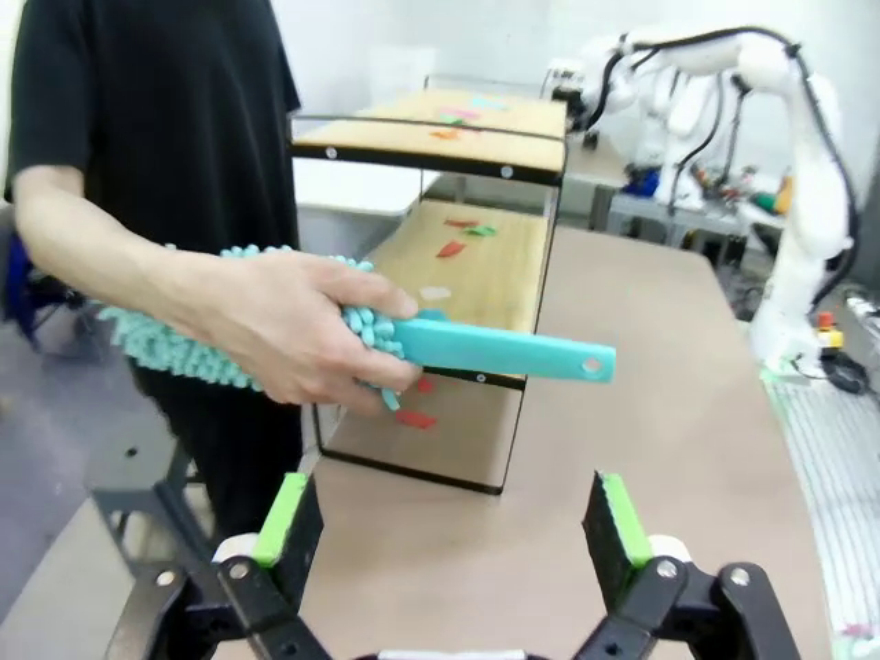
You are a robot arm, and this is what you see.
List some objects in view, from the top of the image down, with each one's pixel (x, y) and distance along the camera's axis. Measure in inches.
1. white table: [344, 208], 46.3 in
2. white table: [751, 215], 73.8 in
3. white table: [714, 217], 72.7 in
4. red paper scrap: [418, 420], 23.4 in

